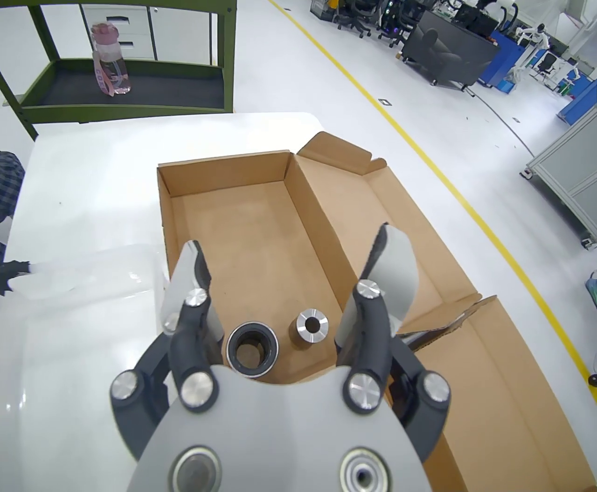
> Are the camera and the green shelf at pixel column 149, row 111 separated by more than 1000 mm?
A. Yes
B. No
B
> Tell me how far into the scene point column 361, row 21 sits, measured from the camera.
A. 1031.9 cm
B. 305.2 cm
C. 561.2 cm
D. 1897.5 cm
B
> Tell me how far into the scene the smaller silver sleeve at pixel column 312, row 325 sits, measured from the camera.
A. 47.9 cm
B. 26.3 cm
B
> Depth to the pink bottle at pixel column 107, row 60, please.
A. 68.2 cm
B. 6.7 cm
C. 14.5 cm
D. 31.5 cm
A
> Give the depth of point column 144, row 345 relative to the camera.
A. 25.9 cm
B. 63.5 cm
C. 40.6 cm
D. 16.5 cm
A
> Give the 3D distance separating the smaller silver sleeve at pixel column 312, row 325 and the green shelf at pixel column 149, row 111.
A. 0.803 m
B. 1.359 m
A
